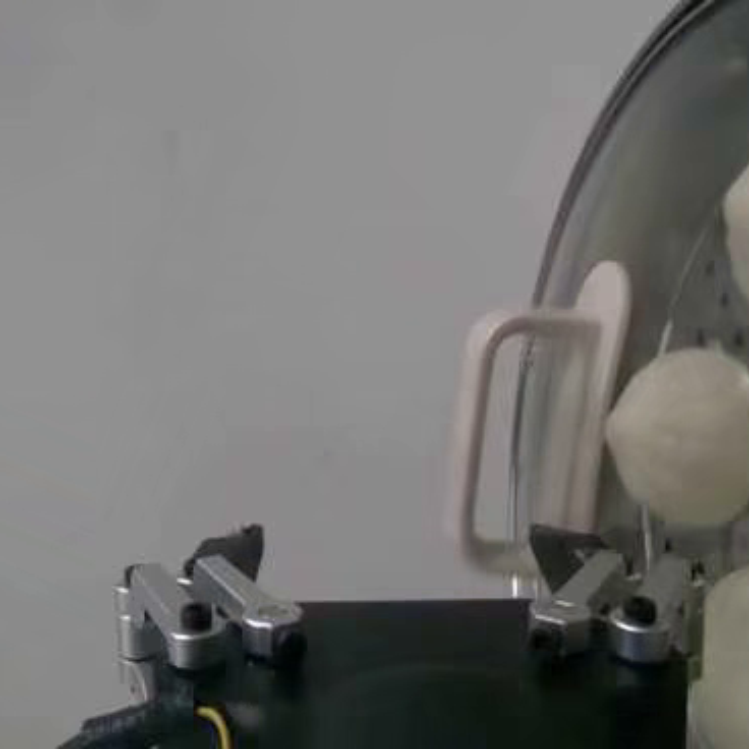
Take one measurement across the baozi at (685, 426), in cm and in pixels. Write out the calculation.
Actual size ≈ 7.7 cm
Edge pixels: (685, 349), (685, 526)
Apparent size = 526 - 349 = 177 px
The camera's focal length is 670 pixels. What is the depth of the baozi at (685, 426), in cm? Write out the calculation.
Distance = focal length × actual size / apparent size = 670 × 7.7 / 177 = 29.1 cm
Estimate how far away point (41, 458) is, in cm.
50.5
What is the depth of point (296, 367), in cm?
52.0
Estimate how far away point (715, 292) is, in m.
0.31
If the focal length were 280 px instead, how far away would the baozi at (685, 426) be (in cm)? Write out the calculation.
Distance = focal length × actual size / apparent size = 280 × 7.7 / 177 = 12.2 cm
